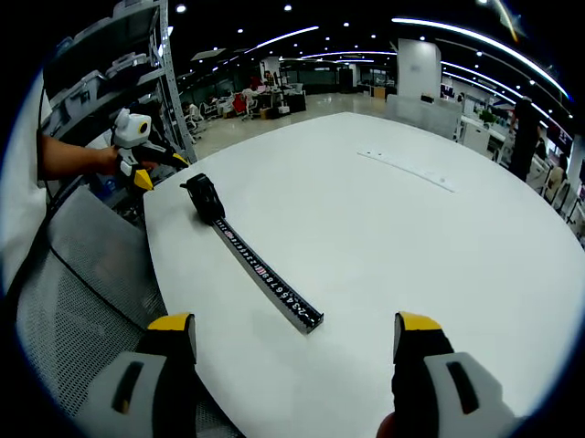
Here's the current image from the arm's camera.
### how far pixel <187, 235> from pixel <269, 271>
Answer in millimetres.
197 millimetres

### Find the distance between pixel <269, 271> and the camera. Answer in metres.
0.248 metres

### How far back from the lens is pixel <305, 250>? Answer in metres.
0.281 metres

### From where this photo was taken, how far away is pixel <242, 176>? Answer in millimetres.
479 millimetres

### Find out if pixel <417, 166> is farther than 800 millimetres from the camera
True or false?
false

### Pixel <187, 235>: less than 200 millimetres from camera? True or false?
false

